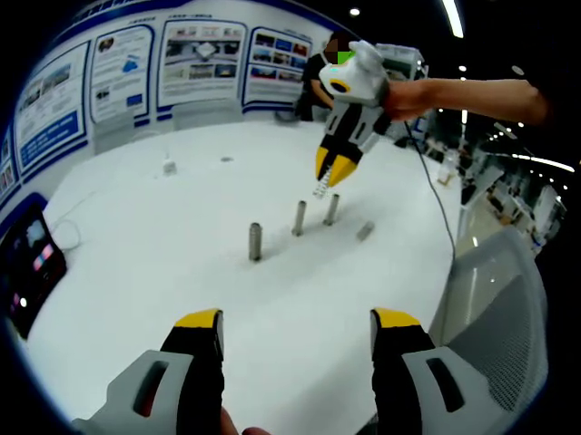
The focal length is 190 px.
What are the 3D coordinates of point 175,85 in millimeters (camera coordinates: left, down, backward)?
(1194, -1382, -1306)

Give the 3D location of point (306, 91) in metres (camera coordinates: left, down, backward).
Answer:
(-0.101, -1.049, -1.298)

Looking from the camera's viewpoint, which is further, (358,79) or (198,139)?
(198,139)

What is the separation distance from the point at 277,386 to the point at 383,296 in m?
0.17

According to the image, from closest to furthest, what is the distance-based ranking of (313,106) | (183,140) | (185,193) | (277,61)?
(185,193) → (183,140) → (313,106) → (277,61)

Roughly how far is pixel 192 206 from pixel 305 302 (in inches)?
10.21

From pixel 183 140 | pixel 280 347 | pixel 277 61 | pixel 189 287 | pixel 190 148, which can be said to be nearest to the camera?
pixel 280 347

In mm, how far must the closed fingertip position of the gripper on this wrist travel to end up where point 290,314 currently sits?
93

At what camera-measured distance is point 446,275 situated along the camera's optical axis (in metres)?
0.26

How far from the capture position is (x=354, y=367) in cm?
15.0

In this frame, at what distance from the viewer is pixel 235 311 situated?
18.8 centimetres

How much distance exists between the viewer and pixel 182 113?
0.78 meters

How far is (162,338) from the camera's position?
5.51 inches

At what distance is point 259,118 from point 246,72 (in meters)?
0.66

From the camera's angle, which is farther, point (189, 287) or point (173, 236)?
point (173, 236)

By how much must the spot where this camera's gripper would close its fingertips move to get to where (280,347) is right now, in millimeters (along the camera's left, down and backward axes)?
(17, 68, -48)

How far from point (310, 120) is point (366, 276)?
147.3 cm

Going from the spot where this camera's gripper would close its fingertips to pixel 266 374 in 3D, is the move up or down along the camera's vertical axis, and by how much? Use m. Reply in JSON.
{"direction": "down", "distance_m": 0.085}

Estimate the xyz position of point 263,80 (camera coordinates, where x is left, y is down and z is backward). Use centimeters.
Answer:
(37.2, -175.7, -189.5)

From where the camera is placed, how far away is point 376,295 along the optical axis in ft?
0.75

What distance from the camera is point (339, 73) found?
166mm

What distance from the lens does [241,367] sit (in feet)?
0.46

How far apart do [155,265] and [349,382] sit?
0.892ft

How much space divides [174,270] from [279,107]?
2644 mm

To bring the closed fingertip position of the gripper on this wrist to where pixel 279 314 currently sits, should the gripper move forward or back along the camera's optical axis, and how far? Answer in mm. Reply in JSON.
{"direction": "forward", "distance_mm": 78}

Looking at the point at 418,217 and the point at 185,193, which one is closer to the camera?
the point at 185,193

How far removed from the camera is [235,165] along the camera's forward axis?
1.588ft
